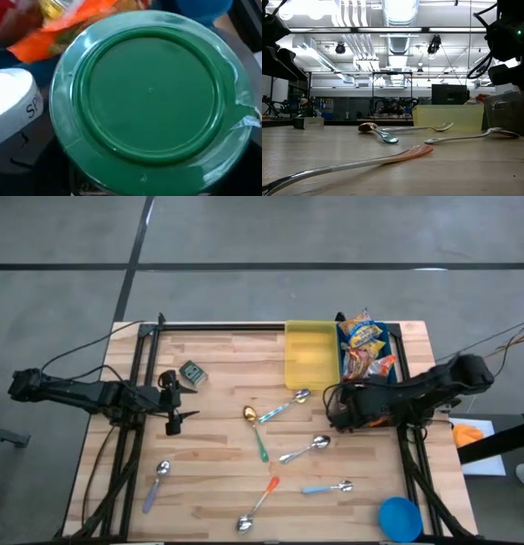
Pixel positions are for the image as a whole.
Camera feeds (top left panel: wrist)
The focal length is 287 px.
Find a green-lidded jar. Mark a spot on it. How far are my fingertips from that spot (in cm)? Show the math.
Where the fingertips would meet: pixel (143, 110), depth ≈ 10.9 cm
Green-lidded jar: pixel (149, 100), depth ≈ 6.1 cm
Forward = object depth - fingertip depth = 6.1 - 10.9 = -4.8 cm
Right of the fingertips ≈ -0.3 cm
Down from the fingertips ≈ -1.0 cm
Straight-line distance = sqrt(forward^2 + right^2 + down^2) = sqrt((-4.8)^2 + (-0.3)^2 + (-1.0)^2) = 4.9 cm
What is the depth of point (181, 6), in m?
0.210
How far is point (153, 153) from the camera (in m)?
0.057
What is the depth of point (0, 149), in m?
0.066
